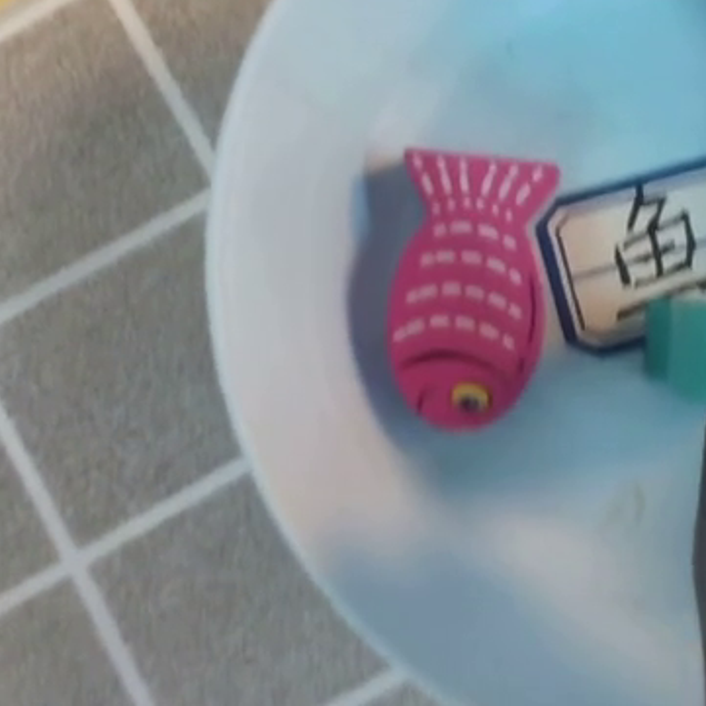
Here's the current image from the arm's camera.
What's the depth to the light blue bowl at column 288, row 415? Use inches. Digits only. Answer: 5.7
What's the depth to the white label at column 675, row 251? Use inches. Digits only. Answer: 7.1
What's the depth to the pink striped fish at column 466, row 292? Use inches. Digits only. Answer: 6.6
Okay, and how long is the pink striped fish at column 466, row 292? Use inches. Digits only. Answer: 1.5
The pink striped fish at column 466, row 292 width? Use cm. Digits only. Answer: 2.2
